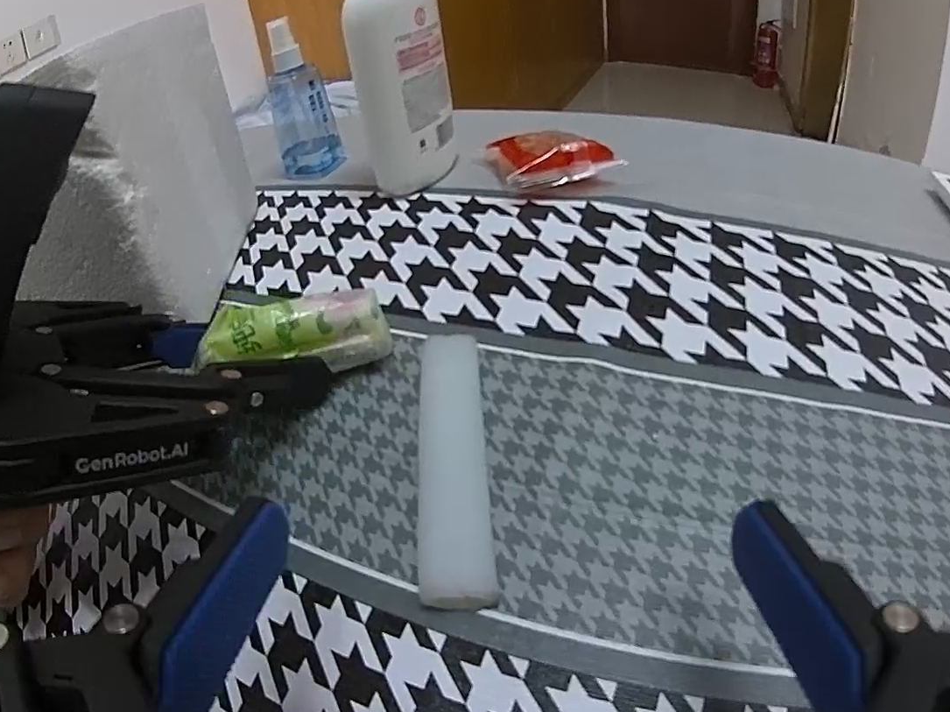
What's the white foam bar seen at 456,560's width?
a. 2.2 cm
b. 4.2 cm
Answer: a
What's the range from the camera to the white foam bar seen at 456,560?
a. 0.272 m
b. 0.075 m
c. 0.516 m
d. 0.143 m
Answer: d
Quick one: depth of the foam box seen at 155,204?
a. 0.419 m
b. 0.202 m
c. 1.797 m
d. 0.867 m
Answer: b
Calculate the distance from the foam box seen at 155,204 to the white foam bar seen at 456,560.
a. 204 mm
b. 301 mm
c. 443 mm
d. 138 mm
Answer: a
